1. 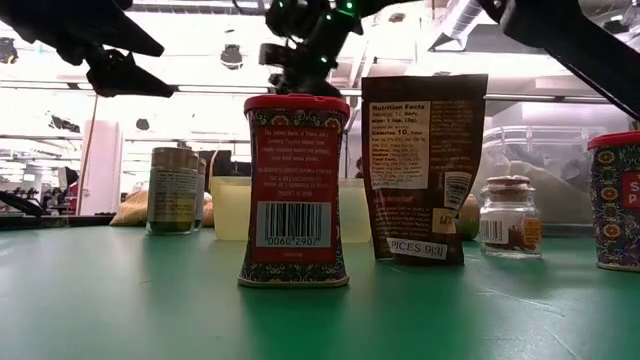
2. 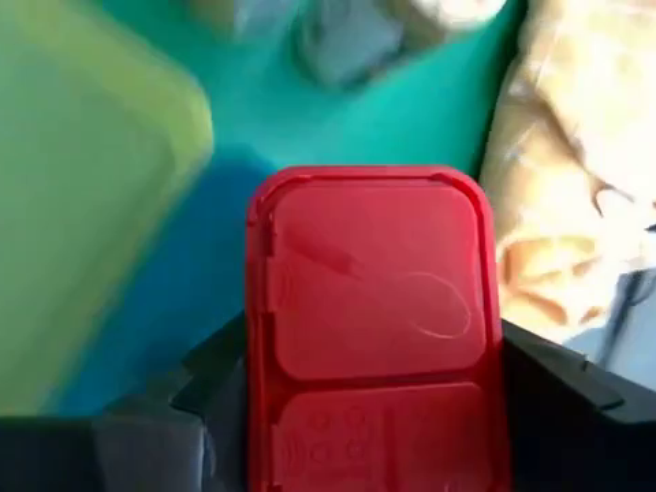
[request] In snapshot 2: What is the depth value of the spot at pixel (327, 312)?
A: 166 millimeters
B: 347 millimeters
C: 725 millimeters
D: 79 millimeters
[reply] D
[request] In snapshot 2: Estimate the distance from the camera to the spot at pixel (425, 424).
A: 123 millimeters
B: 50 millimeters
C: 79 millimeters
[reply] C
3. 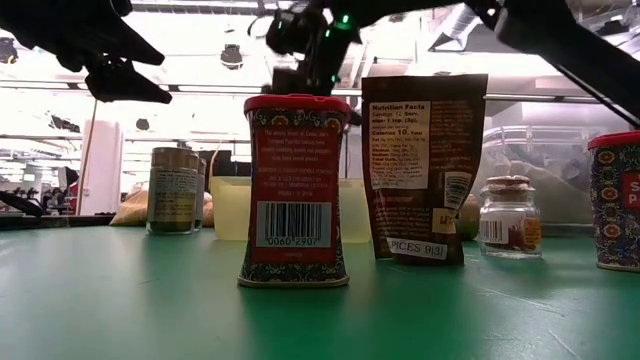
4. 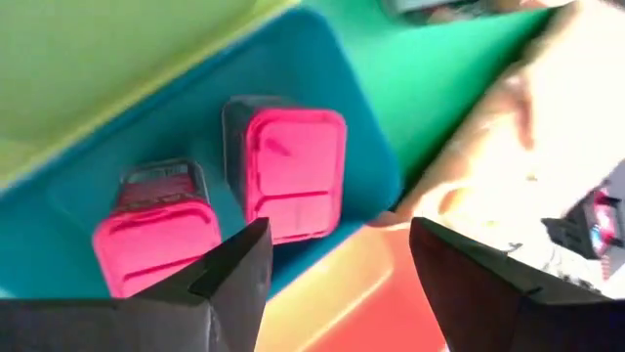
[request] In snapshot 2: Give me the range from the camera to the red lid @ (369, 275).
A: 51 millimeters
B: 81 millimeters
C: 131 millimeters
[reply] B
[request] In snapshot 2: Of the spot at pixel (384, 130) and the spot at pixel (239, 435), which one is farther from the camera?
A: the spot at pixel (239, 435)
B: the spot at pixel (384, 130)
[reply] B
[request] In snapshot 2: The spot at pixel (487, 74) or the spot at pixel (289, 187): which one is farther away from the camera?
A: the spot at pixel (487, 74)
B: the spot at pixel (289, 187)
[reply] A
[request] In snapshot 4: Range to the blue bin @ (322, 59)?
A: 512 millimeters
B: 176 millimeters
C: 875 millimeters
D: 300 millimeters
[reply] B
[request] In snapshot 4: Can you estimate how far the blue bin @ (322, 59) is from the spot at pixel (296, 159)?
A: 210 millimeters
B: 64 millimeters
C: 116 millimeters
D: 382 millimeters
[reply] B
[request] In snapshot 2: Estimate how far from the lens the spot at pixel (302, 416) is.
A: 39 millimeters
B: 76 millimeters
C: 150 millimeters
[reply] B
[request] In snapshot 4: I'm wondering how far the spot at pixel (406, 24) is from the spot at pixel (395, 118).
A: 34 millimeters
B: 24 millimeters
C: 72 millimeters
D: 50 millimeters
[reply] C
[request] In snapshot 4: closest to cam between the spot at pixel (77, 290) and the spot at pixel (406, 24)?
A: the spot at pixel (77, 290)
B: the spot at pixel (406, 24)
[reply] A
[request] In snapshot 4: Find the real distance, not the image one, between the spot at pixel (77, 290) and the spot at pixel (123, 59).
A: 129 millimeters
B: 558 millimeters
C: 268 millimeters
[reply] A
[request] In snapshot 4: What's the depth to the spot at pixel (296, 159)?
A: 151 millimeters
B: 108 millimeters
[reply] A
